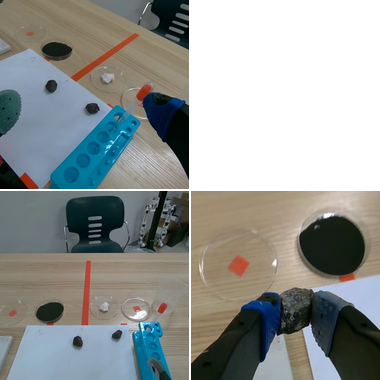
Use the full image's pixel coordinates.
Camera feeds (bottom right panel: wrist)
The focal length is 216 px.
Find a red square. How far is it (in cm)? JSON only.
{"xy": [238, 264], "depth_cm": 25.2}
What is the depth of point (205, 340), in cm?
23.7
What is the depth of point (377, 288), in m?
0.257
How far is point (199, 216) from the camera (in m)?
0.258
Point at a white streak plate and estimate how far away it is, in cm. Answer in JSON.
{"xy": [276, 377], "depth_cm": 22.3}
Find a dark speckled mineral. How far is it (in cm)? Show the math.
Location: (296, 310)
Opposite edges: (293, 332), (297, 287)
Span in pixels = √((297 − 293)² + (332 − 287)²) = 45 px
Physical span ≈ 3.0 cm
Depth = focal length × physical span / span in pixels = 216 × 3.0 / 45 = 14.4 cm
